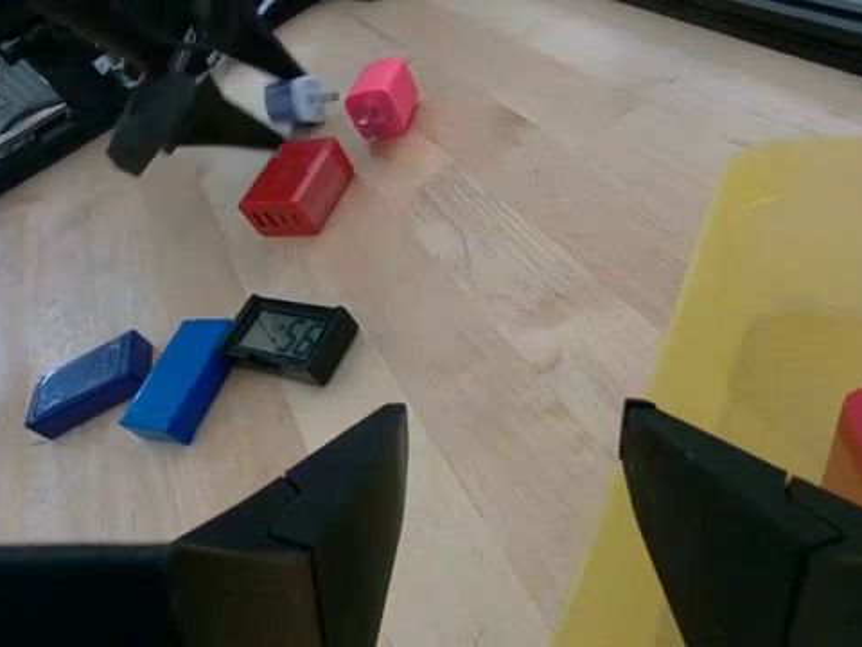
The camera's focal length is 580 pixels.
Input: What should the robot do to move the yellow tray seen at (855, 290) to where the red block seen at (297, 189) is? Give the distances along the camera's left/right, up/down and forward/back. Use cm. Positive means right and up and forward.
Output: [-21.9, 6.4, 13.1]
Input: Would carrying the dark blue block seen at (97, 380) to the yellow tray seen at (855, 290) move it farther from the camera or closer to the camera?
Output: closer
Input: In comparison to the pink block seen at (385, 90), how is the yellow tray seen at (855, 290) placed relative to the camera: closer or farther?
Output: closer
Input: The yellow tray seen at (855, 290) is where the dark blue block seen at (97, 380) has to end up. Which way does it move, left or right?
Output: right
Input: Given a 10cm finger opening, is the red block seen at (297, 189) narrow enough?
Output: Yep
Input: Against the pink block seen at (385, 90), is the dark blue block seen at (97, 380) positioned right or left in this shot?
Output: left
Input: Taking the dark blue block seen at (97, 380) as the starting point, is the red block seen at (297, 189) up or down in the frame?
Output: up
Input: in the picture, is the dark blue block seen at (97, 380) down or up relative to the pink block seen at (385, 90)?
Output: down
